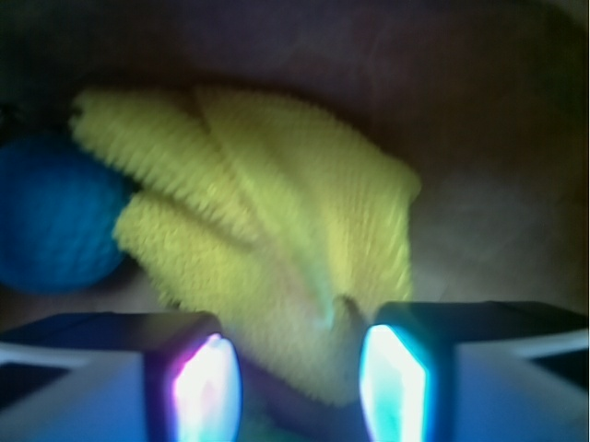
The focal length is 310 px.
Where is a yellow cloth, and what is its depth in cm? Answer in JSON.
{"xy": [265, 223], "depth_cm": 5.5}
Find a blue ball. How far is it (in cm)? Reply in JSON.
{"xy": [62, 200], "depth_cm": 6.5}
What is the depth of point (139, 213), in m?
0.069
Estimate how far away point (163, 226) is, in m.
0.069
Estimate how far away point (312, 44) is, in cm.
5.8
